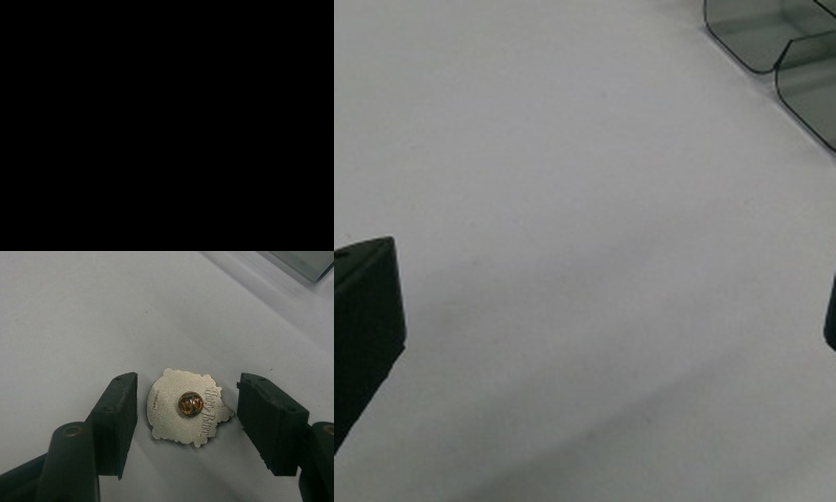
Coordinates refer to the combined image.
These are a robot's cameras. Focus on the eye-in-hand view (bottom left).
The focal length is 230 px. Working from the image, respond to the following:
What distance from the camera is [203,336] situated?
12.3cm

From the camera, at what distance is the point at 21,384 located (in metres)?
0.117

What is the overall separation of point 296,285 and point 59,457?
0.476 ft

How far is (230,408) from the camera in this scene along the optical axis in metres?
0.109

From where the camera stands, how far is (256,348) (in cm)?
12.0

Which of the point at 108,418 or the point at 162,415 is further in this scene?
the point at 162,415

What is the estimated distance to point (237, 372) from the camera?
11.6cm

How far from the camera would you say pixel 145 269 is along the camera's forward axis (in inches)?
5.34

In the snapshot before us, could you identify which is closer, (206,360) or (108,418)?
(108,418)

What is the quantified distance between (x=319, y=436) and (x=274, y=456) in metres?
0.015

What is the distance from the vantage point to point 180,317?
12.6 cm

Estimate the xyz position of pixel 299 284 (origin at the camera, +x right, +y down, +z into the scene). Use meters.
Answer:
(0.077, -0.054, 0.130)

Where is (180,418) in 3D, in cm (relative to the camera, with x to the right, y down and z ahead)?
(0.6, 1.9, 10.7)

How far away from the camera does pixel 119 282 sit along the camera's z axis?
0.438ft

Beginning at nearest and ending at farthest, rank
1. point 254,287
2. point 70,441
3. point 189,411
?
point 70,441
point 189,411
point 254,287

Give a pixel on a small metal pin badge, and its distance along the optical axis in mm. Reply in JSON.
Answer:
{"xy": [187, 407], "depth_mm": 105}

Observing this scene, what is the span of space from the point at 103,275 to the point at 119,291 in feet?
0.050
